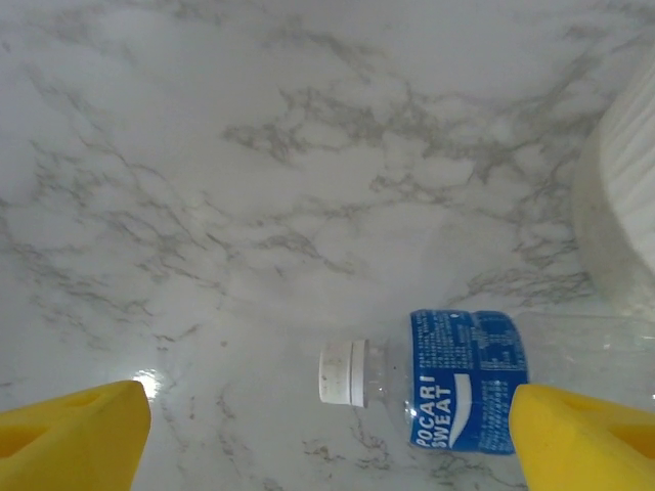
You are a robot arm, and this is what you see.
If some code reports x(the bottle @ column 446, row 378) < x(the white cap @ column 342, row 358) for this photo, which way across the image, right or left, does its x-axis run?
left
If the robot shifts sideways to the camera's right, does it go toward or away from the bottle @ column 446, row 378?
toward
